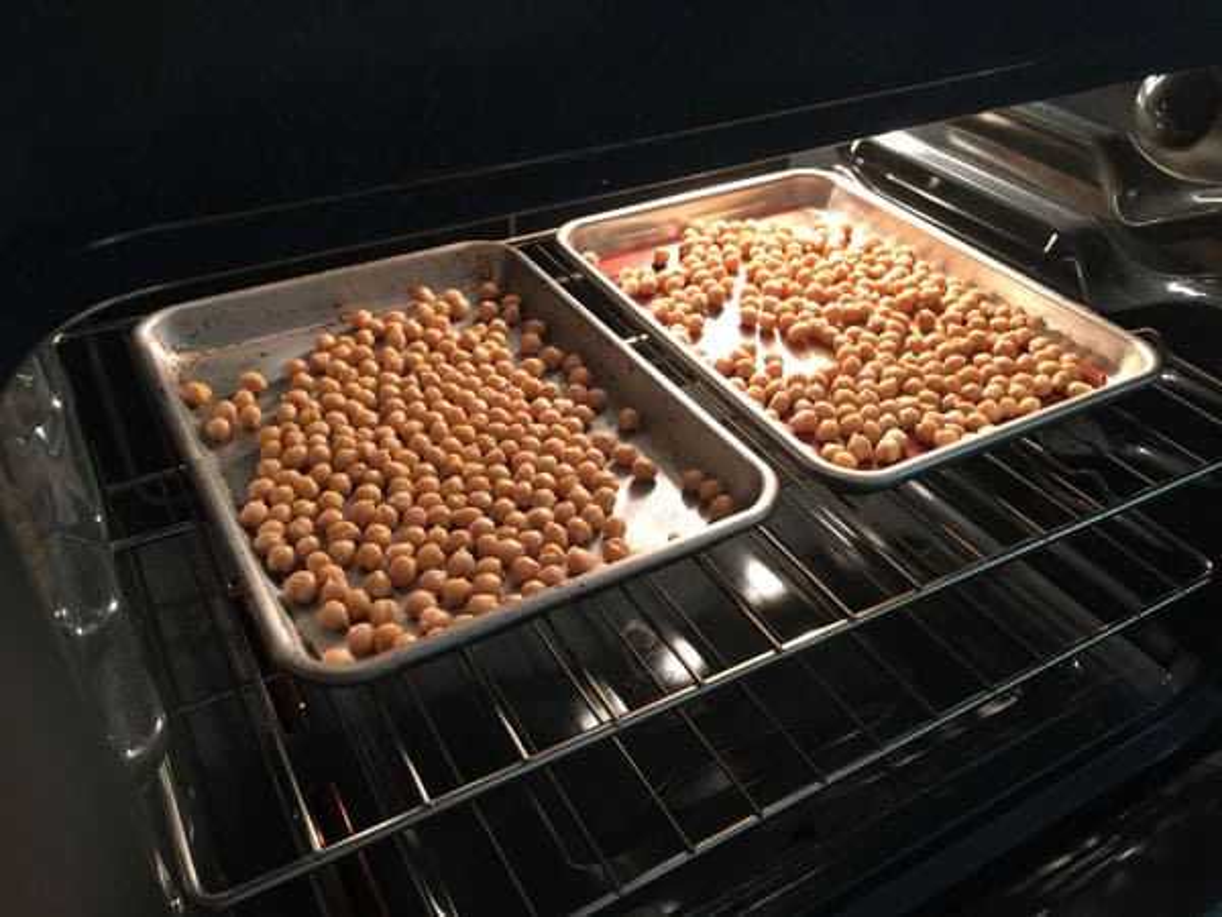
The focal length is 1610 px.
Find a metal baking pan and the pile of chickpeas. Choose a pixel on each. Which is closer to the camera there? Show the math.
Metal baking pan: at (385, 286), depth ≈ 77.5 cm
Pile of chickpeas: at (434, 469), depth ≈ 69.0 cm
Compare the depths: 69.0 < 77.5
Answer: pile of chickpeas
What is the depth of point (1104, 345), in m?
0.738
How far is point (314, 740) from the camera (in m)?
0.655
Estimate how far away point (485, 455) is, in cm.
69.9
